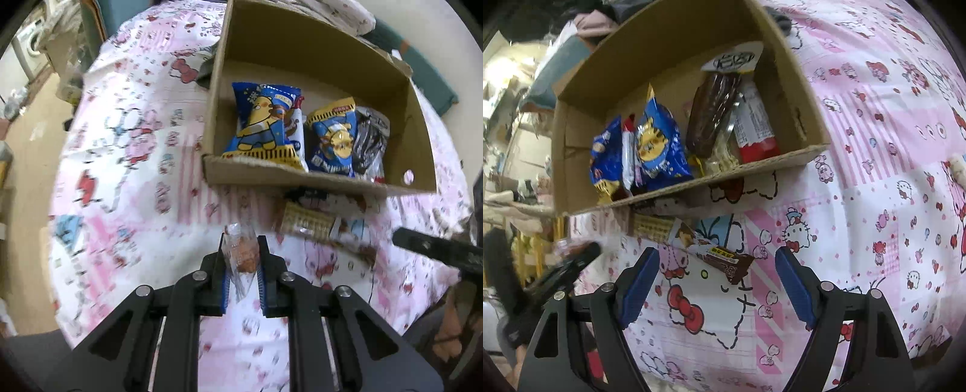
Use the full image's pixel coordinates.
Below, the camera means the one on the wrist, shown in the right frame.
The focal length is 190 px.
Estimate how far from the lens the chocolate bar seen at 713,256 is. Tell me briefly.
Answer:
The chocolate bar seen at 713,256 sits 0.175 m from the camera.
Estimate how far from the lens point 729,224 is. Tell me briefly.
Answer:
Point 729,224 sits 0.175 m from the camera.
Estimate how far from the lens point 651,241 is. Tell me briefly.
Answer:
Point 651,241 sits 0.211 m from the camera.
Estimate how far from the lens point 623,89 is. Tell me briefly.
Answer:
Point 623,89 sits 0.220 m from the camera.
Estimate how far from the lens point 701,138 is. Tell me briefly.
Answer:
Point 701,138 sits 0.165 m from the camera.
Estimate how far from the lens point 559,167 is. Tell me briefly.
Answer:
Point 559,167 sits 0.180 m from the camera.
